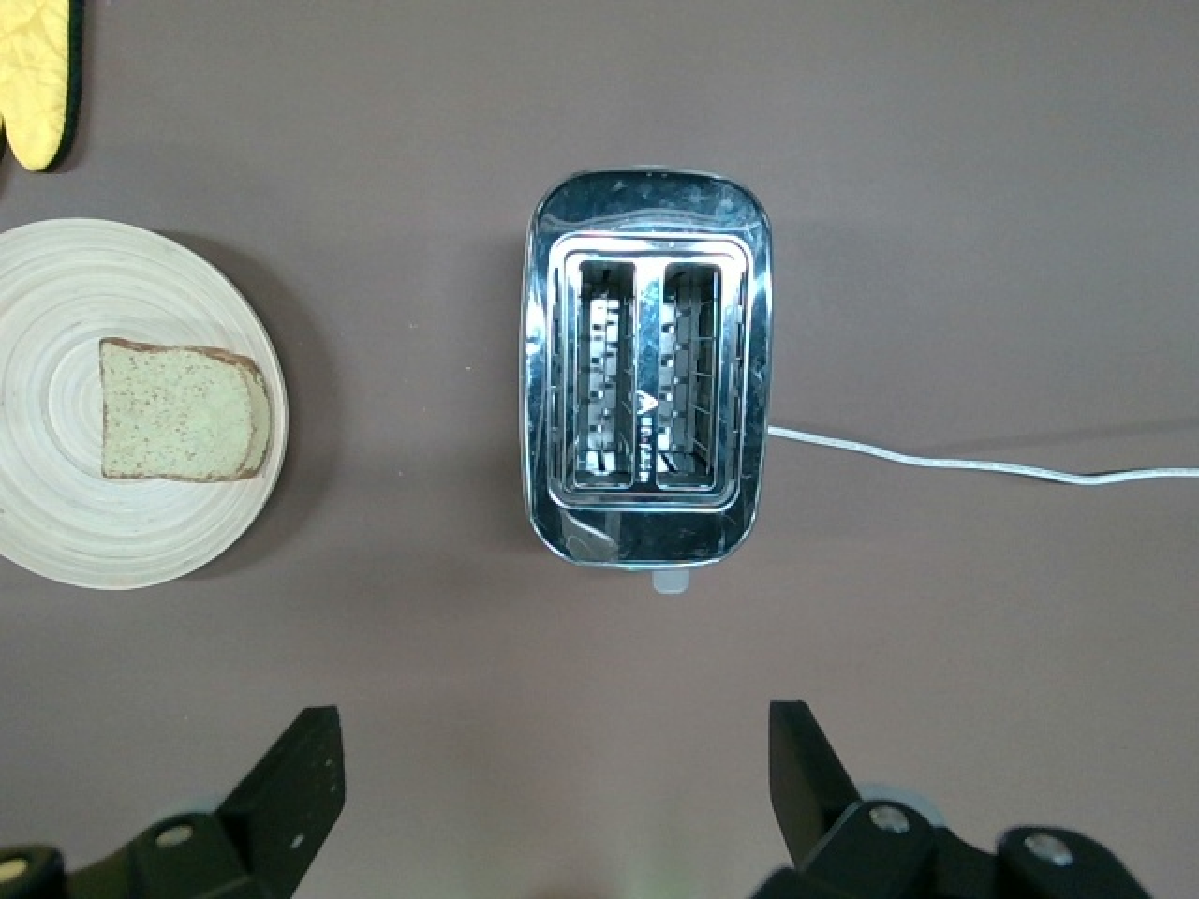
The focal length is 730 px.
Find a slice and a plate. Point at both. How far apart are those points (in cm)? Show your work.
Slice: pixel (184, 407), depth ≈ 58.8 cm
Plate: pixel (81, 280), depth ≈ 58.4 cm
Offset in the image plane ≈ 13.2 cm
Depth offset = 58.8 - 58.4 = 0.4 cm
Straight-line distance = sqrt(offset in the image plane^2 + depth offset^2) = sqrt(13.2^2 + 0.4^2) = 13.2 cm
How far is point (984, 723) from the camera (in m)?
0.675
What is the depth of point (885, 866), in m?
0.094
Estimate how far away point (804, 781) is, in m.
0.121
